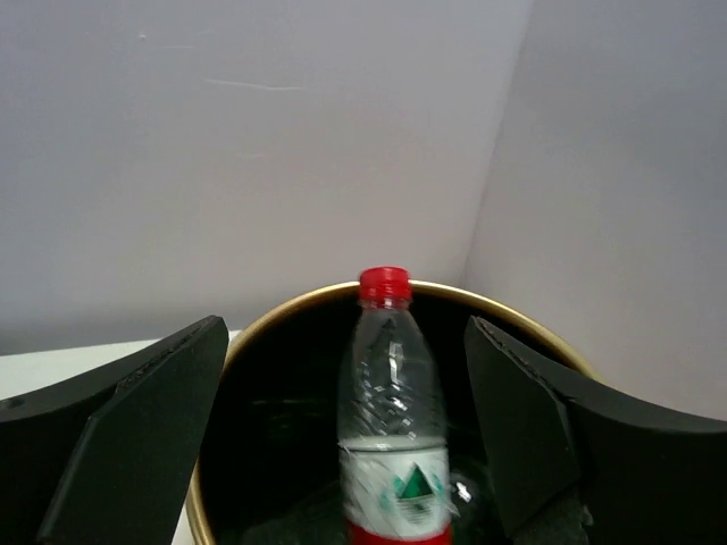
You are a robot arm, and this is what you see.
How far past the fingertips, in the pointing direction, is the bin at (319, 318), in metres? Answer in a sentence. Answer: Along where the gripper points, the separation between its tips and the bin at (319, 318) is 0.085 metres.
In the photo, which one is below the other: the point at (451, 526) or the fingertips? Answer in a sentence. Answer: The point at (451, 526) appears below the fingertips in the photo.
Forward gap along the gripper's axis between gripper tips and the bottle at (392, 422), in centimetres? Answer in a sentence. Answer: Along the tool axis, the bottle at (392, 422) sits beyond the tool tip by 1.0 centimetres.
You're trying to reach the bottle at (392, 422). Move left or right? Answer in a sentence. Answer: With the gripper as reference, the bottle at (392, 422) sits to the right.
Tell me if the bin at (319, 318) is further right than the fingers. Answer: no
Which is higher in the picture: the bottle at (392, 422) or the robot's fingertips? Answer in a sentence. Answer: The robot's fingertips are higher in the picture.
